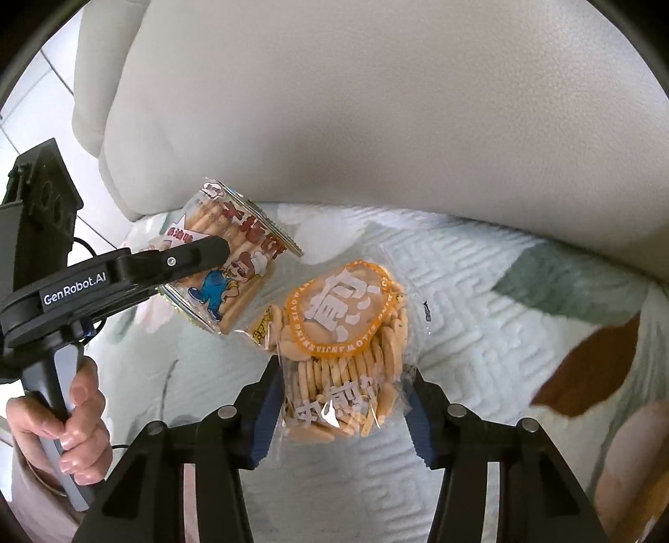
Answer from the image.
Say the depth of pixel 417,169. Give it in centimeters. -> I'd estimate 12.7 cm.
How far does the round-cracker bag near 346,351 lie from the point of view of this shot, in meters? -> Around 0.105 m.
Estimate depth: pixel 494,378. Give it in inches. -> The camera is 3.8 in from pixel 494,378.
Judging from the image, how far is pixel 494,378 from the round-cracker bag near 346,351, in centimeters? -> I'd say 7.0 cm.
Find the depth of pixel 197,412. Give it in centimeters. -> The depth is 16.3 cm.
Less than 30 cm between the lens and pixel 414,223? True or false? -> true
